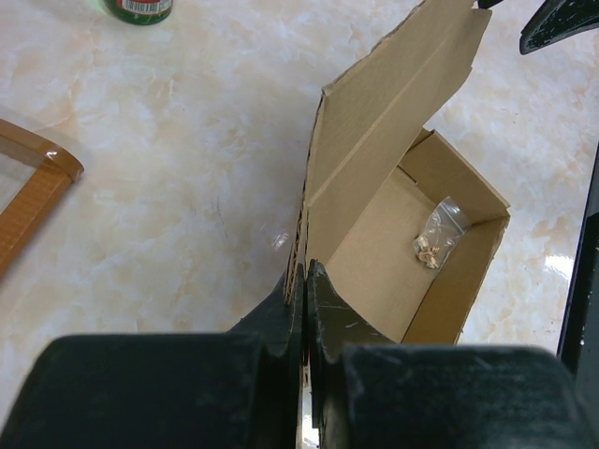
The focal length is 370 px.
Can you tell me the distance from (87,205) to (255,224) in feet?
0.402

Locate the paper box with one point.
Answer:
(374, 179)

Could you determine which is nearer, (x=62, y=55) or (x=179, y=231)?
(x=179, y=231)

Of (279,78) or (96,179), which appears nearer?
(96,179)

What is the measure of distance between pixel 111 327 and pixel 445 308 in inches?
9.25

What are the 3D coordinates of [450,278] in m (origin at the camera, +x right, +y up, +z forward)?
(0.117, -0.042, 0.291)

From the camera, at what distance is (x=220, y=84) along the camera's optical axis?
0.324 m

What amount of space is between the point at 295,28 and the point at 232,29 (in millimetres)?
63

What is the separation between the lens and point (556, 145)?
40.2cm

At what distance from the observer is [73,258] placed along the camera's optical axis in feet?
0.822

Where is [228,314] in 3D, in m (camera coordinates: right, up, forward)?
(-0.054, -0.065, 0.263)

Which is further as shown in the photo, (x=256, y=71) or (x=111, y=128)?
(x=256, y=71)

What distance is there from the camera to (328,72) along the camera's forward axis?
1.172 ft

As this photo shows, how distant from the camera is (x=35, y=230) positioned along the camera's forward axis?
0.250 metres

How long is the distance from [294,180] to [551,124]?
31.5 centimetres

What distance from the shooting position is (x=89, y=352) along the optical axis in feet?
0.110

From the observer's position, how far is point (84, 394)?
0.102ft

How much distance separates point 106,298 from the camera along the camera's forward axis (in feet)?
0.812
